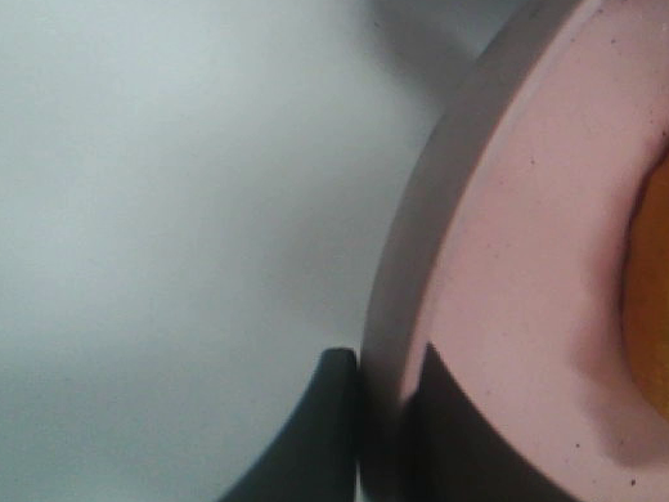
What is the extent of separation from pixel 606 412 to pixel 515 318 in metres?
0.038

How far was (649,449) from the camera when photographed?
156mm

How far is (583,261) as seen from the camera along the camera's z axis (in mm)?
146

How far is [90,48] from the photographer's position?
17.0 cm

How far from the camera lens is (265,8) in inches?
7.59

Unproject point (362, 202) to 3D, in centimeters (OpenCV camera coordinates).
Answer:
(1.0, -1.8, 23.7)

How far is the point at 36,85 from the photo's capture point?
16.6cm

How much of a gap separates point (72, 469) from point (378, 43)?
6.64 inches

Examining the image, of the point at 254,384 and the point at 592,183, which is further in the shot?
the point at 254,384

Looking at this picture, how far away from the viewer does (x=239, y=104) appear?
19.8cm

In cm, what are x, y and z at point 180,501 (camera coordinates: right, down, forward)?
(-5.3, 8.6, 23.0)

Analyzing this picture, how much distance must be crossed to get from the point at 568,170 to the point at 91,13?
0.408 feet

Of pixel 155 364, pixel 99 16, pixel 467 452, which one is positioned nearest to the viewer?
pixel 467 452

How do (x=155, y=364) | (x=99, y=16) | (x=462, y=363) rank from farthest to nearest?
(x=155, y=364)
(x=99, y=16)
(x=462, y=363)

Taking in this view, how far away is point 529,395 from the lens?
5.56 inches

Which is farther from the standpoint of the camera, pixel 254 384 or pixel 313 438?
pixel 254 384

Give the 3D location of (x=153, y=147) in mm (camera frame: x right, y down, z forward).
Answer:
(-52, -30, 187)

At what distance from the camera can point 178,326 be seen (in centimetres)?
21.0

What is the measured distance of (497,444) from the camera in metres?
0.082

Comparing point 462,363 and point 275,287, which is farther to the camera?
point 275,287

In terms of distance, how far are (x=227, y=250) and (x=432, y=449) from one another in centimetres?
14.2

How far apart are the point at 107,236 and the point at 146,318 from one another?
0.030m

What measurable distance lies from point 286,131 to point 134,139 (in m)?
0.049
